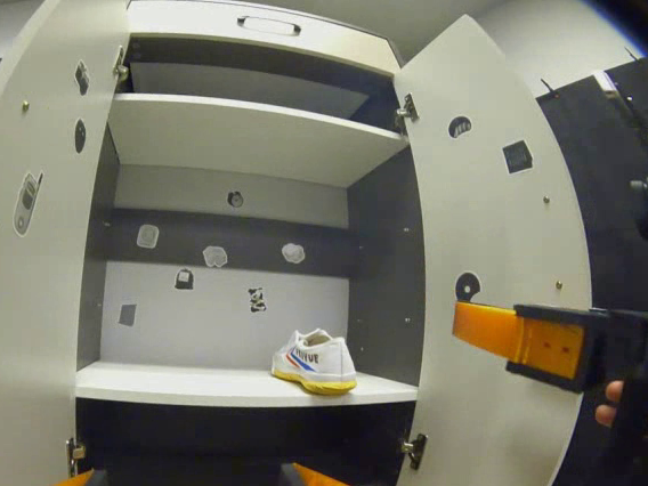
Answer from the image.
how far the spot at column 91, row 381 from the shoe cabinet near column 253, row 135 roughly 49.9 cm
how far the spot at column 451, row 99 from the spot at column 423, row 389 roughly 46.1 cm
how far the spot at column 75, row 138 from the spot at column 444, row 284 roughly 48.6 cm
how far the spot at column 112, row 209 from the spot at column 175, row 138 roughly 20.6 cm
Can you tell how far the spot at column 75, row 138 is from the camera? Looks like 29.1 cm.
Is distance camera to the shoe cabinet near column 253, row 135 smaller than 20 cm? no
